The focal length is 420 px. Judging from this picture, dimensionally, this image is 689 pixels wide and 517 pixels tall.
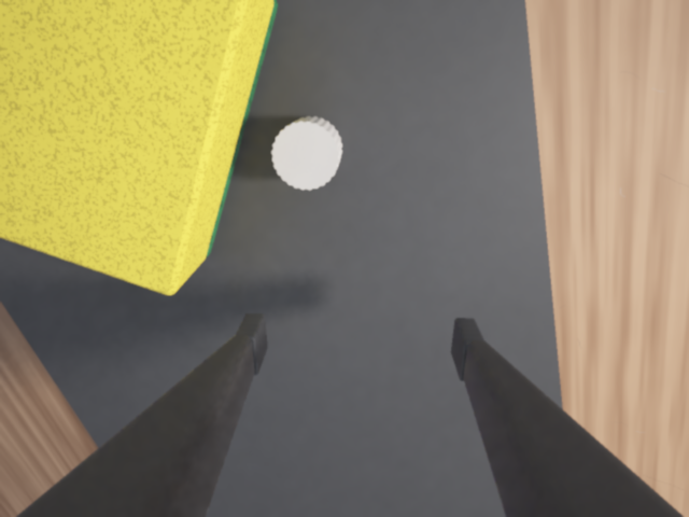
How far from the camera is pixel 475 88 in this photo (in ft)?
0.510

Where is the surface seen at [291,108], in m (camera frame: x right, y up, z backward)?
(-0.021, 0.058, -0.161)

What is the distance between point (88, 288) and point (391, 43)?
17.2 centimetres

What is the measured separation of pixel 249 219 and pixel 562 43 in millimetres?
138

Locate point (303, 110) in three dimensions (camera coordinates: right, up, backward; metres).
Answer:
(-0.016, 0.057, -0.161)

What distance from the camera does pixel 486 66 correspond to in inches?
6.00

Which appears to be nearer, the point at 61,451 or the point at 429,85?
the point at 429,85

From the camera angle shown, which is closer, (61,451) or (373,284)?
(373,284)

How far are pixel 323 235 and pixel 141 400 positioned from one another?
0.138 m

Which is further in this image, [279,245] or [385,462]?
[385,462]

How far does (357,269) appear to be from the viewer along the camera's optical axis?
18.7 centimetres

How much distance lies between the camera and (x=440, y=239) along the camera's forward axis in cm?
18.0

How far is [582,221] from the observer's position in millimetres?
176

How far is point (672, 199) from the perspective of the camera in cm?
17.1

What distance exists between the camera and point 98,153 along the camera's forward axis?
0.131 m

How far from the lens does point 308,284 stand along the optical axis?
19.1 cm

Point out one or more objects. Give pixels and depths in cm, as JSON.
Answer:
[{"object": "cap", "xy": [307, 153], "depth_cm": 14.6}, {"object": "sponge", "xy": [125, 127], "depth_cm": 12.8}]

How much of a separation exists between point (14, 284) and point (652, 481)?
351mm
